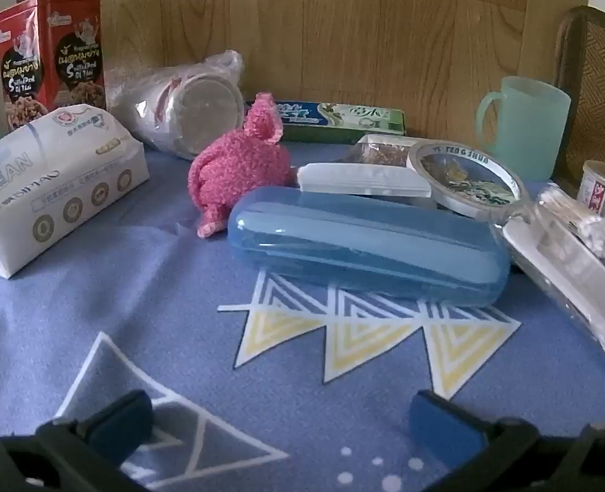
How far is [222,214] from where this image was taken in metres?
0.245

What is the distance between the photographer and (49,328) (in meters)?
0.169

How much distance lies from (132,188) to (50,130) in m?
0.085

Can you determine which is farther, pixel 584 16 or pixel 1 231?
pixel 584 16

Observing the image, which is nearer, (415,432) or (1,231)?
(415,432)

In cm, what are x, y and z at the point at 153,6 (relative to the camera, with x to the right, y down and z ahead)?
(-18.2, -31.1, 43.1)

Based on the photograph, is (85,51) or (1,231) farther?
(85,51)

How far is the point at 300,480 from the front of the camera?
0.381 feet

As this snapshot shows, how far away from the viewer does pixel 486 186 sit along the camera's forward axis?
0.282 m

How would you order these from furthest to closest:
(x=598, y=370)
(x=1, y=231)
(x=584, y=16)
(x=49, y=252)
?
(x=584, y=16) > (x=49, y=252) > (x=1, y=231) > (x=598, y=370)

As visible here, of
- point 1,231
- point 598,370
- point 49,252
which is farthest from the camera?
point 49,252

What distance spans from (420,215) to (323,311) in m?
0.070

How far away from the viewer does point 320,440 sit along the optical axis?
0.130 m

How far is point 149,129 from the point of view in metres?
0.350

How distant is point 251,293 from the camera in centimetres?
20.0

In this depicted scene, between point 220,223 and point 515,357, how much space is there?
0.588ft

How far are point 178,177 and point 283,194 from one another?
0.502 ft

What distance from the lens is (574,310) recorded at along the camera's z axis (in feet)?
0.556

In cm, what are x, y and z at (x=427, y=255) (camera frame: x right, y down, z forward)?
(5.8, 0.3, 18.4)

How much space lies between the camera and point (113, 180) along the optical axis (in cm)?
27.7

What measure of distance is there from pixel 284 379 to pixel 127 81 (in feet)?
1.330

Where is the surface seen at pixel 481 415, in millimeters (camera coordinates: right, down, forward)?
(71, 64, 138)

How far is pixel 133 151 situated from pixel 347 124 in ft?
0.743
